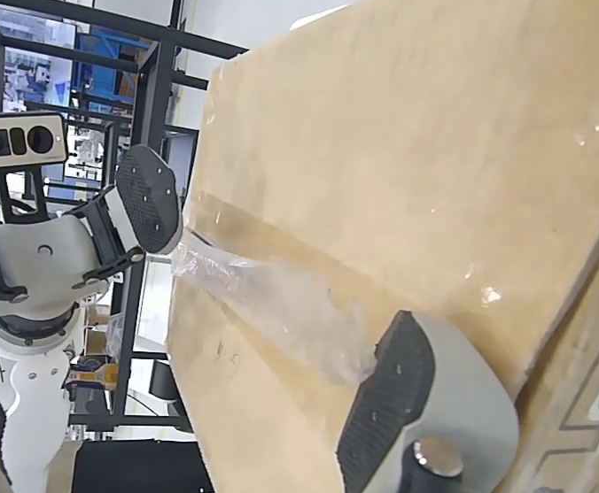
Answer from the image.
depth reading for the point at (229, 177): 25.9cm
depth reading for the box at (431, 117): 12.5cm
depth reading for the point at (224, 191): 26.5cm
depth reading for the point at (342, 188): 15.4cm
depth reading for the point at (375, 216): 13.8cm
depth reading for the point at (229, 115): 27.5cm
